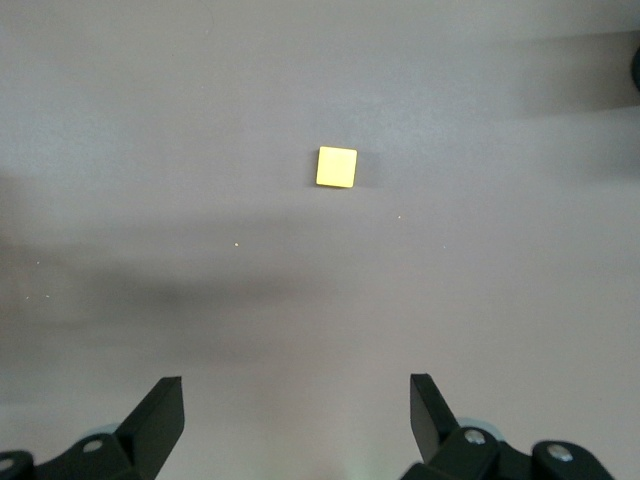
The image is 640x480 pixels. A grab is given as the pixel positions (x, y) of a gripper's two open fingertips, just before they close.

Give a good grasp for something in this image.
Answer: [[312, 164], [360, 170]]

